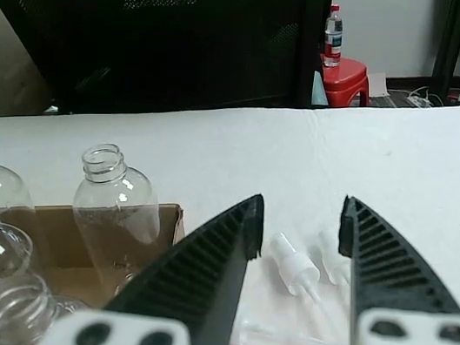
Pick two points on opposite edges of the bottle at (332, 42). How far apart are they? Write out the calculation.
Real size ≈ 20.8 cm
Edges: (331, 66), (335, 5)
Apparent size = √((335 - 331)² + (66 - 5)²) = 61 px
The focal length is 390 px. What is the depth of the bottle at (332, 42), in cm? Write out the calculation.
Distance = focal length × real size / apparent size = 390 × 20.8 / 61 = 133.0 cm
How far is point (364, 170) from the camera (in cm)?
36.9
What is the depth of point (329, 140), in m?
0.413
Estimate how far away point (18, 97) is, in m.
0.912
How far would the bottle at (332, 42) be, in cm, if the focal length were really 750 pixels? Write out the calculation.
Distance = focal length × real size / apparent size = 750 × 20.8 / 61 = 255.7 cm
